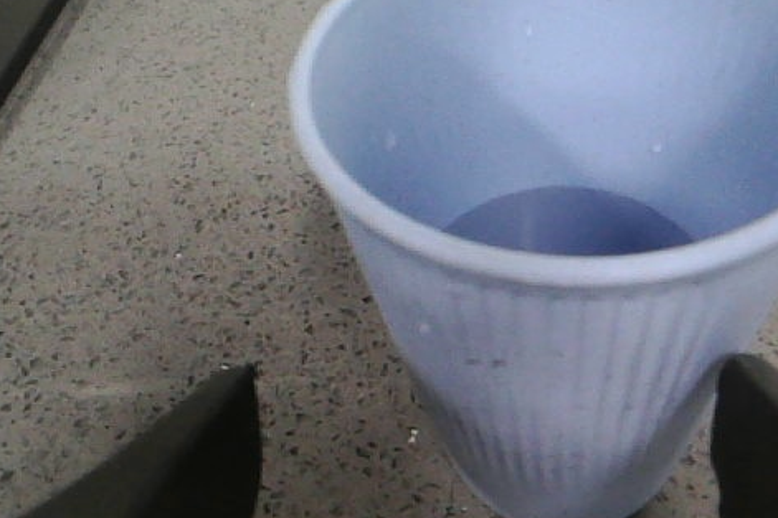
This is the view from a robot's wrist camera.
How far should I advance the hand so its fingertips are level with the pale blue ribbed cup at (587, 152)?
About 67 millimetres along the axis.
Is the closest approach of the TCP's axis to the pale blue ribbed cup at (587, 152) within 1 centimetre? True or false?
False
